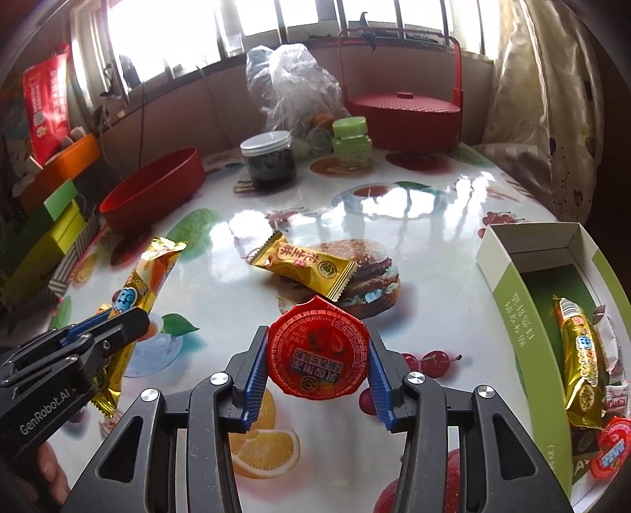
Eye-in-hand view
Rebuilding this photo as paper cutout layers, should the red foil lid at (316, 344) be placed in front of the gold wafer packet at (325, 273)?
Yes
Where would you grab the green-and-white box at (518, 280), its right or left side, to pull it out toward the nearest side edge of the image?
Right
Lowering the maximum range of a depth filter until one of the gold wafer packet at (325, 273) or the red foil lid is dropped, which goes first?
The gold wafer packet
